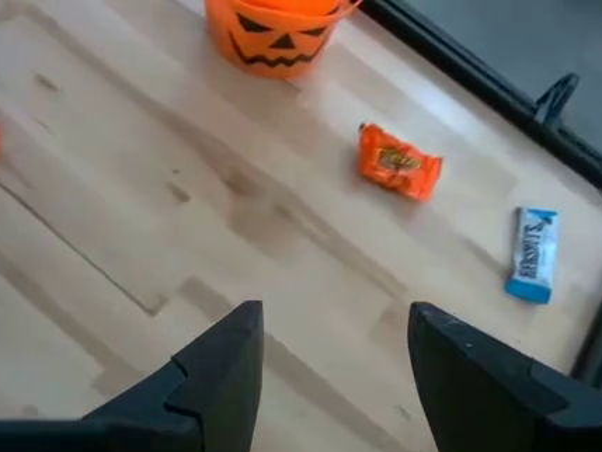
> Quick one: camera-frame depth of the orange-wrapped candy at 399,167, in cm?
38.5 centimetres
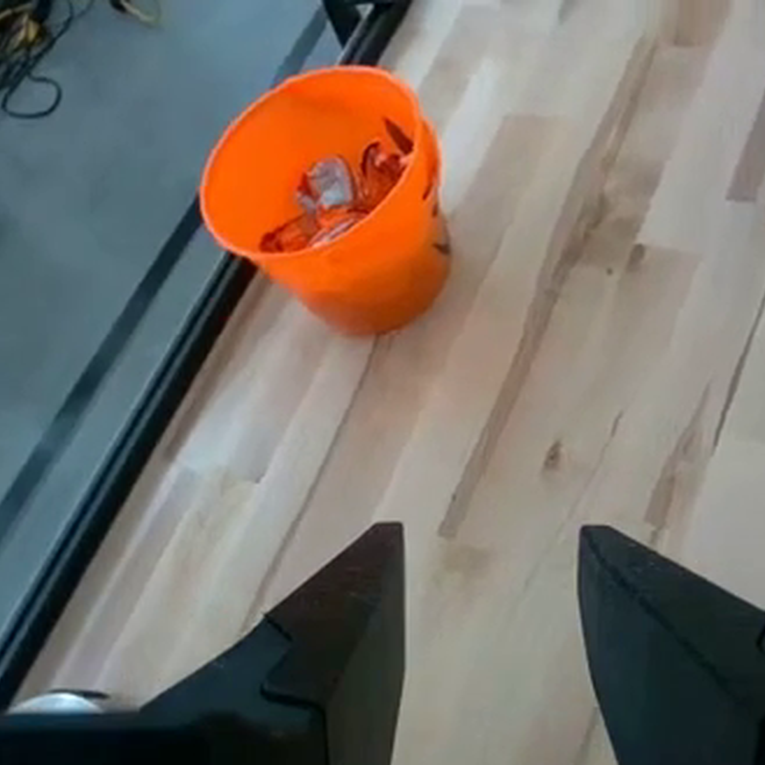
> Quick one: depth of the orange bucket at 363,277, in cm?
45.5 centimetres
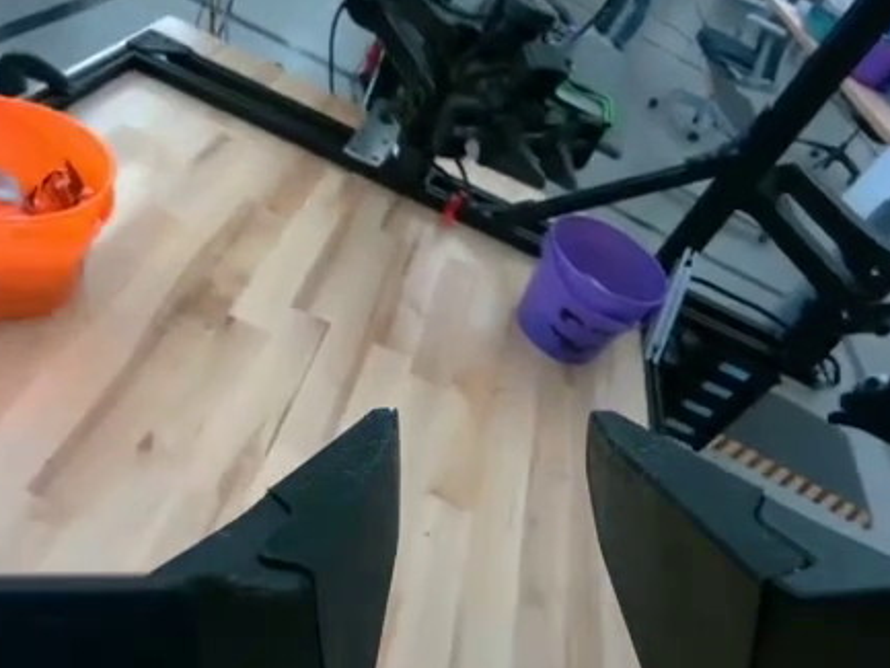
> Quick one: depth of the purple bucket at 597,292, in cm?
67.5 centimetres
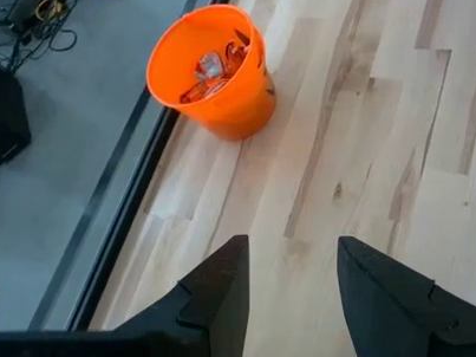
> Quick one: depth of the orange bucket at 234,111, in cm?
45.8 centimetres
